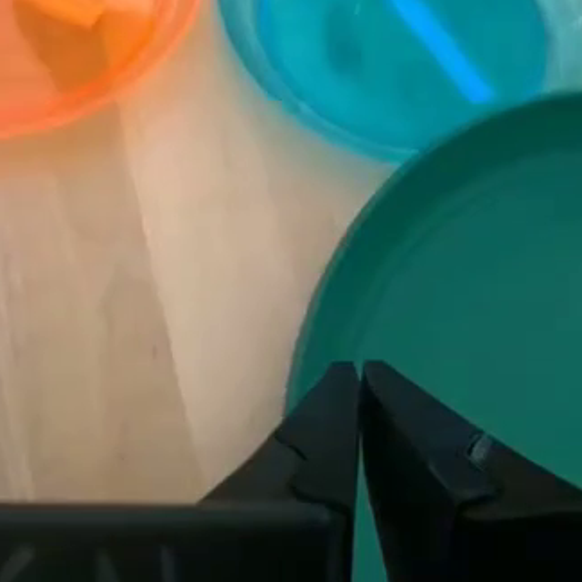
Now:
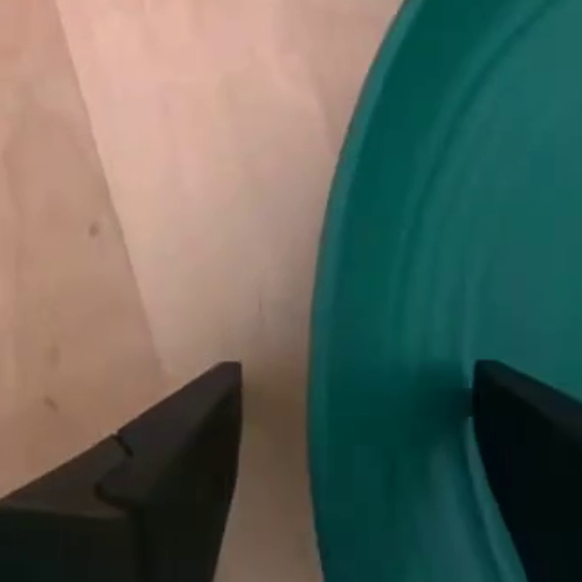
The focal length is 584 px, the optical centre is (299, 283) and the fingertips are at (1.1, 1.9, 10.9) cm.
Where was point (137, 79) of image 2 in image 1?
[187, 260]
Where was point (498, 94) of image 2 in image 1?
[403, 284]
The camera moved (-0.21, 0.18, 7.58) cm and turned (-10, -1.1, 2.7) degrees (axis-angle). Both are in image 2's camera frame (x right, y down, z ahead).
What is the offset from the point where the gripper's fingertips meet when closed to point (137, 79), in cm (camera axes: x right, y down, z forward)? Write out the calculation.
Match in image 1: (187, 260)
Lens distortion: small
Without the rotation = (187, 260) rotated by (10, 1.1, -2.7) degrees = (193, 162)
Parallax in y = 162 - 79 = 83 px
Pixels from centre = 162 - 283 = -121 px
Depth = (focal length * move down - pixels from centre * move ahead) / parallax = (584 * 0.18 - (-121) * 7.58) / 83 = (105.12 - (-917.18)) / 83 = 1022.3 / 83 = 12.3 cm
Right of the camera = (x - centre x) * depth / focal length = (137 - 299) * 12.3 / 584 = -3.4 cm
Down from the camera = (y - centre y) * depth / focal length = (79 - 283) * 12.3 / 584 = -4.3 cm
From the fingertips = (right, down, depth) - fingertips = (-3.4, -4.3, 12.3) - (1.1, 1.9, 10.9) = (-4.5, -6.2, 1.4) cm
Is that point where the fingertips would close? no
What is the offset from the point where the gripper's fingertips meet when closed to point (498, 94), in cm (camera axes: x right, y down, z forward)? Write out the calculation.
Match in image 1: (403, 284)
Lens distortion: small
Without the rotation = (403, 284) rotated by (10, 1.1, -2.7) degrees = (414, 176)
Parallax in x = 414 - 498 = -84 px
Pixels from centre = 414 - 299 = 115 px
Depth = (focal length * move right - pixels from centre * move ahead) / parallax = (584 * (-0.21) - 115 * 7.58) / (-84) = (-122.64 - 871.7) / (-84) = -994.34 / (-84) = 11.8 cm
Right of the camera = (x - centre x) * depth / focal length = (498 - 299) * 11.8 / 584 = 4.0 cm
Down from the camera = (y - centre y) * depth / focal length = (94 - 283) * 11.8 / 584 = -3.8 cm
From the fingertips = (right, down, depth) - fingertips = (4.0, -3.8, 11.8) - (1.1, 1.9, 10.9) = (2.9, -5.7, 0.9) cm
Is that point where the fingertips would close? no
